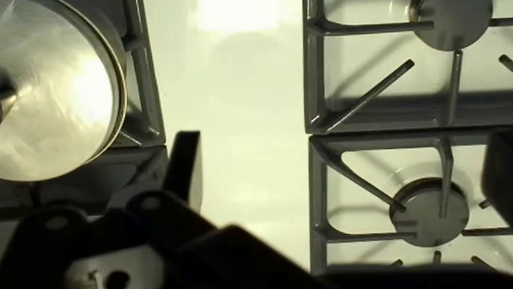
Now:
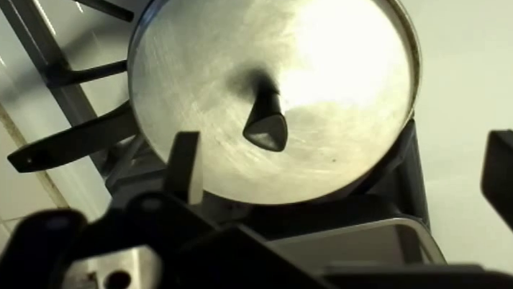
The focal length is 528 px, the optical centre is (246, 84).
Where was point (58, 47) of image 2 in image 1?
out of view
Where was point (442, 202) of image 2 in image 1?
hidden
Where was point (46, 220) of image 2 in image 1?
on the gripper
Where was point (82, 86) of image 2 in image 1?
out of view
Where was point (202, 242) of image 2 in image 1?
on the gripper
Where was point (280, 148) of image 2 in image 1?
out of view
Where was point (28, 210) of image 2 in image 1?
out of view
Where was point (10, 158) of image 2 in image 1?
out of view
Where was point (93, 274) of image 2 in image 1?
on the gripper
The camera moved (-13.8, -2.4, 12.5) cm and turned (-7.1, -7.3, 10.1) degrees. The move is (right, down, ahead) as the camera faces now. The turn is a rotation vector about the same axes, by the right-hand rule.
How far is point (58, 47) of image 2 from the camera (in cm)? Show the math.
In image 1: out of view, so can't triangulate
Estimated depth ~ 40.2 cm
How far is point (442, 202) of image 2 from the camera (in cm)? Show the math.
In image 1: hidden, so can't triangulate
Estimated depth ~ 45.9 cm
